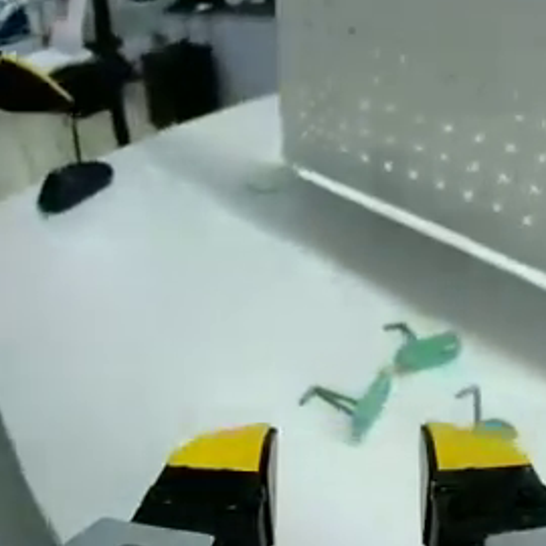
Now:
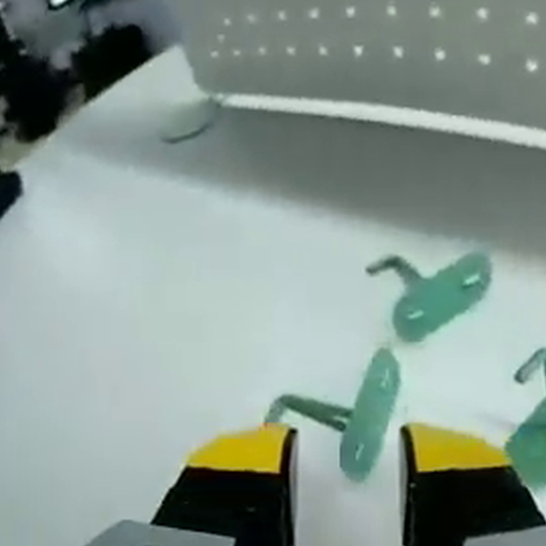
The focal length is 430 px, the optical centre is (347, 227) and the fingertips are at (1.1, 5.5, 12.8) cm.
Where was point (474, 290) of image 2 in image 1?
[448, 355]
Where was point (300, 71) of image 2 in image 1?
[366, 174]
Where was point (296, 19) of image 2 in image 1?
[376, 138]
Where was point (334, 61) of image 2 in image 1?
[393, 176]
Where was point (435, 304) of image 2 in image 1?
[422, 357]
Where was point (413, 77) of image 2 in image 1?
[445, 204]
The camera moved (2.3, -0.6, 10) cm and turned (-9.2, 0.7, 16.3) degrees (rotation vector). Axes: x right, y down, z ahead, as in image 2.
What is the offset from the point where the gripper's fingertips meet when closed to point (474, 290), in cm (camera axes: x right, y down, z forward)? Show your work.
Match in image 1: (448, 355)
Lens distortion: too large to triangulate
Depth by eye ≈ 15.8 cm
Right of the camera ≈ 4.8 cm
Down from the camera ≈ 2.4 cm
From the fingertips = (right, down, depth) - fingertips = (4.8, 2.4, 15.8) - (1.1, 5.5, 12.8) = (3.7, -3.1, 3.0) cm
Would closing now pinch that exact spot? no
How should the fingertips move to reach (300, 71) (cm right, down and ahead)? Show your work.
Match in image 1: (366, 174)
Lens distortion: too large to triangulate
Depth by eye ≈ 27.9 cm
Right of the camera ≈ -3.2 cm
Down from the camera ≈ -10.7 cm
From the fingertips = (right, down, depth) - fingertips = (-3.2, -10.7, 27.9) - (1.1, 5.5, 12.8) = (-4.3, -16.2, 15.1) cm
Would closing now pinch that exact spot? no
